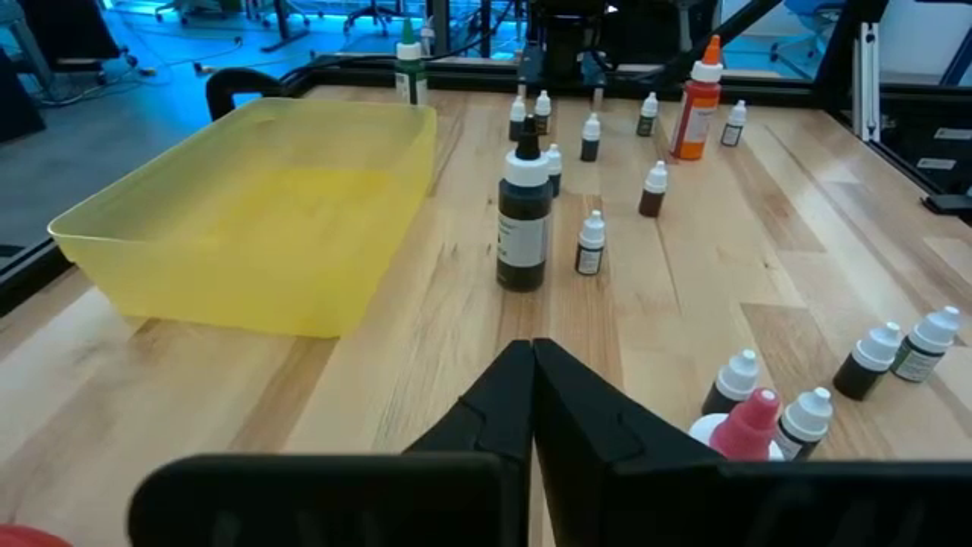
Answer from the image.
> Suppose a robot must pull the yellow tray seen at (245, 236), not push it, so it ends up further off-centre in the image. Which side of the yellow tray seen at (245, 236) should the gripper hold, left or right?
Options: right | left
left
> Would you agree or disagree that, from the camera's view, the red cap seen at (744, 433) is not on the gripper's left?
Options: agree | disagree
agree
